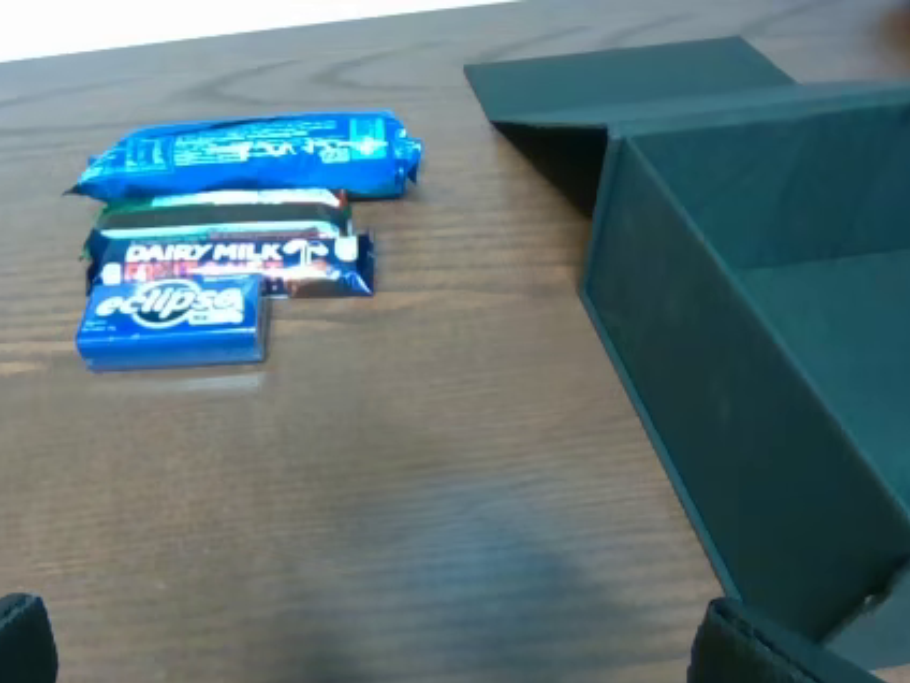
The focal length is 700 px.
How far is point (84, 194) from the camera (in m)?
0.37
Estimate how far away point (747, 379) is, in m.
0.20
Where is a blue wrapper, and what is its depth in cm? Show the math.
Location: (344, 151)
Edge pixels: (97, 158), (419, 153)
Apparent span = sqrt((419 - 97)^2 + (158 - 153)^2) = 322 px
Physical span: about 16.8 cm
Depth = focal length * physical span / apparent span = 700 * 16.8 / 322 = 36.5 cm
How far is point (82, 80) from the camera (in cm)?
51.0
